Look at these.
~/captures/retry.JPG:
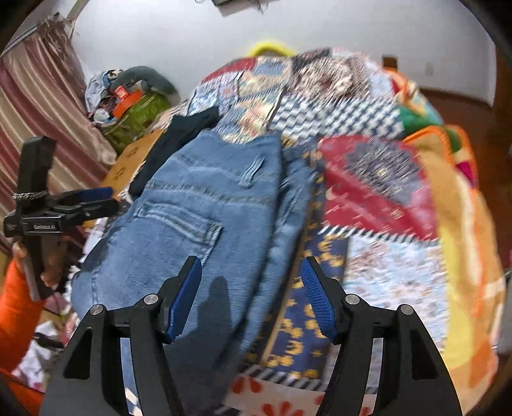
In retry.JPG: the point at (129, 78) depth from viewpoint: 112.6 cm
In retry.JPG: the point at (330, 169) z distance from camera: 22.9 cm
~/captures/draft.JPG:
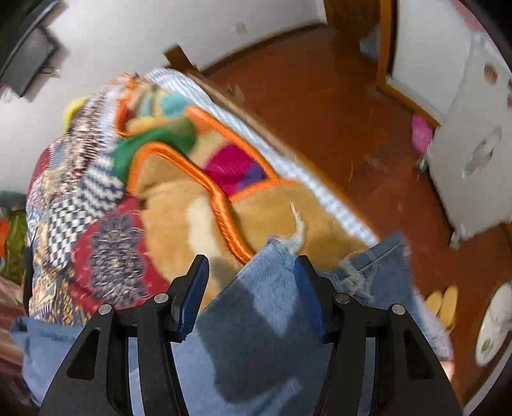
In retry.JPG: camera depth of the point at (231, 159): 22.6 cm
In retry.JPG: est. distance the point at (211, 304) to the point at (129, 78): 182.2 cm
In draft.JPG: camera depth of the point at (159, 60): 91.5 cm
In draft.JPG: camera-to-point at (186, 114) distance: 18.1 cm
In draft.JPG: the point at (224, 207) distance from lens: 16.0 cm
